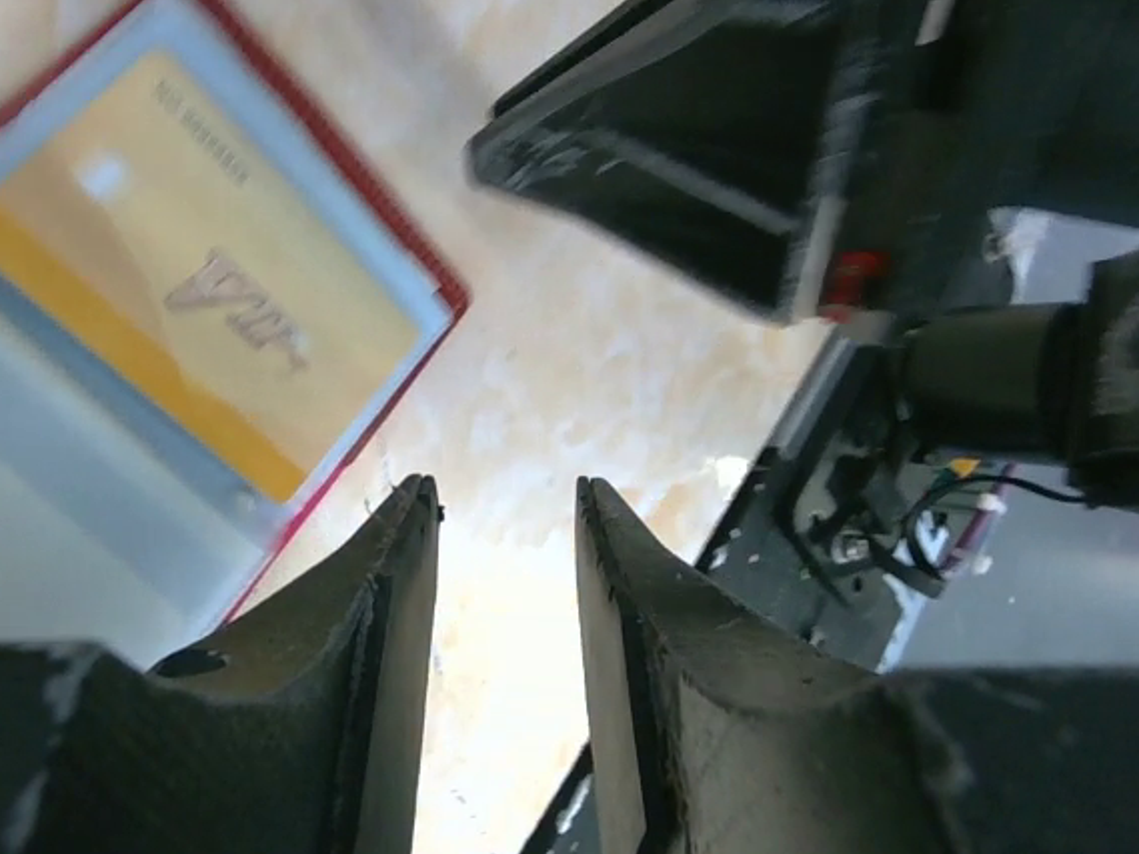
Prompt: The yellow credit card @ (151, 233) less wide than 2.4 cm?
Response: no

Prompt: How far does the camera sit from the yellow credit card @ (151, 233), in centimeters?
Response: around 17.8 cm

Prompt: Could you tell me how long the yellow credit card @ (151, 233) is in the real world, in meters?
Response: around 0.089 m

